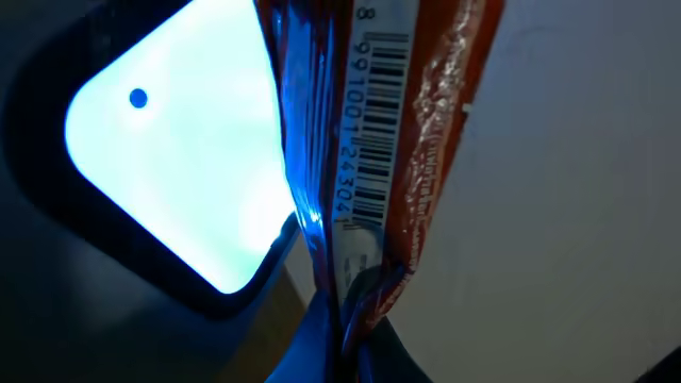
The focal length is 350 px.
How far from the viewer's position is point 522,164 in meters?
0.177

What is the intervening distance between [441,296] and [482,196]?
3.98 inches

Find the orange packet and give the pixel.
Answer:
[436,149]

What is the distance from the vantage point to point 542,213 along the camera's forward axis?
19.6cm

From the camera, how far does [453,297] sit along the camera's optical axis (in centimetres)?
25.8

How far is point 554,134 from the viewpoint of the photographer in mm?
164

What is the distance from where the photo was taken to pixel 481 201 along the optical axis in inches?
7.68

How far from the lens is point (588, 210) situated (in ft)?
0.625

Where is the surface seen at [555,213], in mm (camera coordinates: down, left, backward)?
(13, -124, -194)

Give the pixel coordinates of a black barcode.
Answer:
[371,127]

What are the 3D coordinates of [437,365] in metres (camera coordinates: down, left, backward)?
(0.167, -0.096, -0.327)

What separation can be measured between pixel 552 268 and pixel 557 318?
0.214 feet

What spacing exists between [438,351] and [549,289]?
0.400 ft

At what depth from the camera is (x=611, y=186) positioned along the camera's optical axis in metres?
0.179

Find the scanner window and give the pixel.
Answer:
[170, 160]

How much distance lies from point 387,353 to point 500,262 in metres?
0.194

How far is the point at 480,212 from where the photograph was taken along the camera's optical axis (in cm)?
20.0
